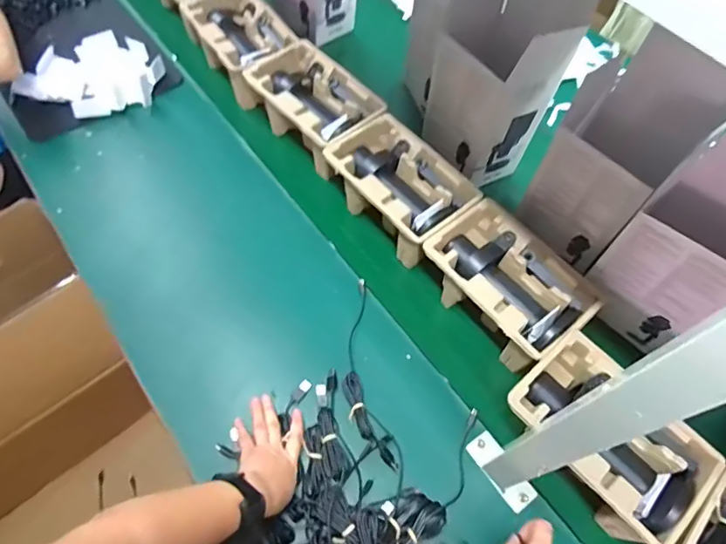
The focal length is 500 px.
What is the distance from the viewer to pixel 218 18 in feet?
3.12

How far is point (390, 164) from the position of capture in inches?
32.04

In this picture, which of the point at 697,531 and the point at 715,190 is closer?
the point at 697,531

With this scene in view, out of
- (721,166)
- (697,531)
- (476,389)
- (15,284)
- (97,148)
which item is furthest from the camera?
(15,284)

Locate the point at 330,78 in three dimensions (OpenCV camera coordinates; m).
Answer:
(-0.058, -0.341, 0.877)

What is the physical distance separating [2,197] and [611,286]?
119.7 centimetres

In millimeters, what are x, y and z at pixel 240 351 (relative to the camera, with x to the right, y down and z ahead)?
(-183, 119, 743)

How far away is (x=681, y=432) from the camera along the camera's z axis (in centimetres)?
61.0

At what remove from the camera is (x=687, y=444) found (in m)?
0.60

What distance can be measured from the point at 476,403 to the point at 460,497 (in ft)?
0.50

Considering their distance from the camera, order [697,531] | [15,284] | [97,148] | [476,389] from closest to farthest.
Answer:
1. [697,531]
2. [476,389]
3. [97,148]
4. [15,284]

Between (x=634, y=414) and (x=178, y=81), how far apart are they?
0.95 meters

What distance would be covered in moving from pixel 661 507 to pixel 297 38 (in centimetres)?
90.8

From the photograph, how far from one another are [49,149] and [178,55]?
0.32m

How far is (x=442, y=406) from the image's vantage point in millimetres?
701

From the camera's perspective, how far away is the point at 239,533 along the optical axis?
0.51 m

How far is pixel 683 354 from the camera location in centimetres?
29.2

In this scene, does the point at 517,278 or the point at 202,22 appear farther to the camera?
the point at 202,22

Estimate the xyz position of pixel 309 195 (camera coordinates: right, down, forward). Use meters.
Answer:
(-0.101, -0.144, 0.938)

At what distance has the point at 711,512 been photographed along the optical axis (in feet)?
1.83

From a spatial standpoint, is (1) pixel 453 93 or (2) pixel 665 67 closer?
(2) pixel 665 67

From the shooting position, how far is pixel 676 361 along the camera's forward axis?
11.77 inches

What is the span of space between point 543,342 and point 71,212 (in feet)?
2.52
